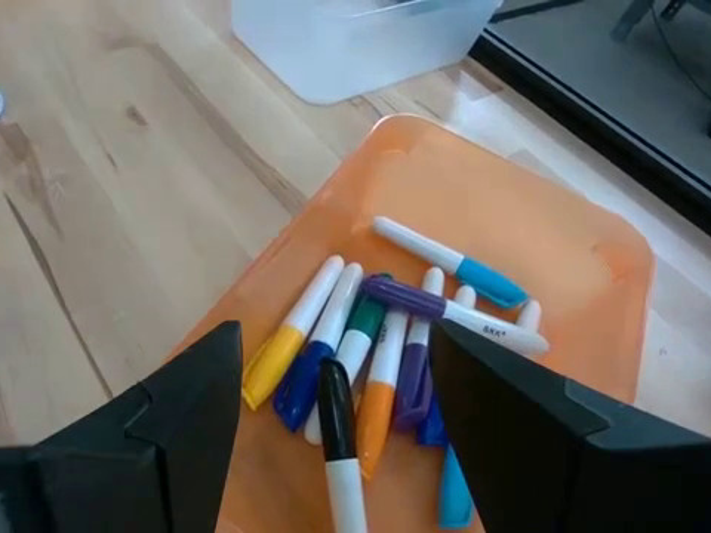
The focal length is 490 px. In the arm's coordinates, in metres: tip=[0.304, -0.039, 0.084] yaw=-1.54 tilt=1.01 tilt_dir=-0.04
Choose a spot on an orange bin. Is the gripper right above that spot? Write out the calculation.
Orange bin: at (422, 178)
Going straight down, the gripper lands at: (299, 469)
Offset right in the image ≈ 0.057 m
Offset up in the image ≈ 0.130 m
Image right, in the arm's axes = (cos(yaw), sin(yaw)) = (cos(-1.54), sin(-1.54)) = (0.031, -1.000)
Image up, in the arm's axes = (-sin(yaw), cos(yaw)) = (1.000, 0.031)
Move = offset right × image right + offset up × image up = 0.057 × (0.031, -1.000) + 0.130 × (1.000, 0.031) = (0.132, -0.053) m
New position = tip + move = (0.304, -0.039) + (0.132, -0.053) = (0.436, -0.092) m
Length of the move = √(0.132² + (-0.053)²) = 0.142 m
Lined up (within 0.02 m)? 0.142 ≥ 0.02, so no
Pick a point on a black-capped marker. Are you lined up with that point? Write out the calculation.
Black-capped marker: at (336, 406)
Going straight down, the gripper lands at: (299, 469)
Offset right in the image ≈ 0.012 m
Offset up in the image ≈ 0.017 m
Image right, in the arm's axes = (cos(yaw), sin(yaw)) = (cos(-1.54), sin(-1.54)) = (0.031, -1.000)
Image up, in the arm's axes = (-sin(yaw), cos(yaw)) = (1.000, 0.031)
Move = offset right × image right + offset up × image up = 0.012 × (0.031, -1.000) + 0.017 × (1.000, 0.031) = (0.017, -0.011) m
New position = tip + move = (0.304, -0.039) + (0.017, -0.011) = (0.321, -0.050) m
Length of the move = √(0.017² + (-0.011)²) = 0.02025 m
Lined up (within 0.02 m)? 0.02025 ≥ 0.02, so no
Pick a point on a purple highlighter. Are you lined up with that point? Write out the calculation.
Purple highlighter: at (415, 384)
Going straight down, the gripper lands at: (299, 469)
Offset right in the image ≈ 0.047 m
Offset up in the image ≈ 0.033 m
Image right, in the arm's axes = (cos(yaw), sin(yaw)) = (cos(-1.54), sin(-1.54)) = (0.031, -1.000)
Image up, in the arm's axes = (-sin(yaw), cos(yaw)) = (1.000, 0.031)
Move = offset right × image right + offset up × image up = 0.047 × (0.031, -1.000) + 0.033 × (1.000, 0.031) = (0.034, -0.046) m
New position = tip + move = (0.304, -0.039) + (0.034, -0.046) = (0.338, -0.085) m
Length of the move = √(0.034² + (-0.046)²) = 0.057 m
Lined up (within 0.02 m)? 0.057 ≥ 0.02, so no
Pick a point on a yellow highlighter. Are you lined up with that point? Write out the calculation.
Yellow highlighter: at (267, 367)
Going straight down, the gripper lands at: (299, 469)
Offset right in the image ≈ -0.015 m
Offset up in the image ≈ 0.035 m
Image right, in the arm's axes = (cos(yaw), sin(yaw)) = (cos(-1.54), sin(-1.54)) = (0.031, -1.000)
Image up, in the arm's axes = (-sin(yaw), cos(yaw)) = (1.000, 0.031)
Move = offset right × image right + offset up × image up = -0.015 × (0.031, -1.000) + 0.035 × (1.000, 0.031) = (0.035, 0.016) m
New position = tip + move = (0.304, -0.039) + (0.035, 0.016) = (0.339, -0.023) m
Length of the move = √(0.035² + 0.016²) = 0.038 m
Lined up (within 0.02 m)? 0.038 ≥ 0.02, so no
